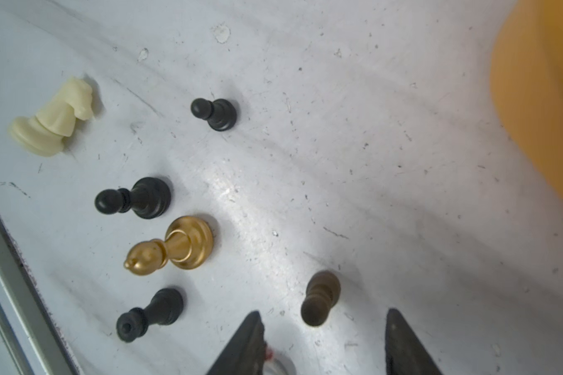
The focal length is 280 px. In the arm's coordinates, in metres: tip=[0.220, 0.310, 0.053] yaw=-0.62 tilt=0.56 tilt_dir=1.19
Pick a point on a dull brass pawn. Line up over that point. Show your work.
Dull brass pawn: at (319, 299)
Where the gripper would land: (329, 305)
Offset right in the picture: about -0.005 m
Offset up in the picture: about 0.003 m
Picture right, in the arm's axes = (cos(yaw), sin(yaw)) = (cos(-0.62), sin(-0.62)) = (0.814, -0.581)
Picture up, in the arm's axes = (-sin(yaw), cos(yaw)) = (0.581, 0.814)
Move = offset right * picture right + offset up * picture up = -0.005 * (0.814, -0.581) + 0.003 * (0.581, 0.814) = (-0.002, 0.005) m
New position = tip + move = (0.220, 0.310) + (-0.002, 0.005) = (0.218, 0.315) m
Distance to move = sqrt((-0.002)^2 + 0.005^2) = 0.005 m
Lined up before the move (within 0.02 m)? 0.005 < 0.02, so yes
